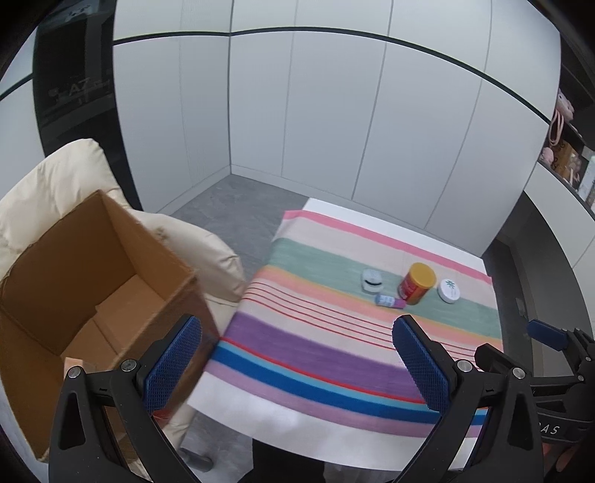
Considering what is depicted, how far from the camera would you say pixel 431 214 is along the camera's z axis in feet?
3.633

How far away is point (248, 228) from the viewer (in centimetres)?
119.2

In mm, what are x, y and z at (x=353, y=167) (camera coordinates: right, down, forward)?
(313, -460, 1166)

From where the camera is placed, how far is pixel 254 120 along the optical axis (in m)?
1.225

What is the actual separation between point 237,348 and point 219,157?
4.613ft

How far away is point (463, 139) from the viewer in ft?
2.518

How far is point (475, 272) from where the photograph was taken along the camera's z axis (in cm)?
46.3

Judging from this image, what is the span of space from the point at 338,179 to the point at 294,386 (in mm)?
1173

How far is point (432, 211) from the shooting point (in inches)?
43.01

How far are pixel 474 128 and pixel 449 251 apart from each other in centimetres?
74.2

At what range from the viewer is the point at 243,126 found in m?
1.283

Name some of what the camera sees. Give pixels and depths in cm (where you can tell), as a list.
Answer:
- yellow lid (423, 272): 36.7 cm
- small clear round case (371, 279)
- cream armchair (45, 193)
- white round tin (448, 290): 39.9 cm
- open cardboard box (93, 275)

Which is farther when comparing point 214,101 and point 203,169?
point 203,169

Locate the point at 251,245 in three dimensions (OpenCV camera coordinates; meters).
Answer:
(-0.218, -0.031, 1.110)

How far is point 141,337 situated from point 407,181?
49.07 inches

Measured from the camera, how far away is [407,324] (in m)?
0.093

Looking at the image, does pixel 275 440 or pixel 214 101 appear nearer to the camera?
pixel 275 440

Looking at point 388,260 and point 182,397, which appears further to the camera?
point 388,260
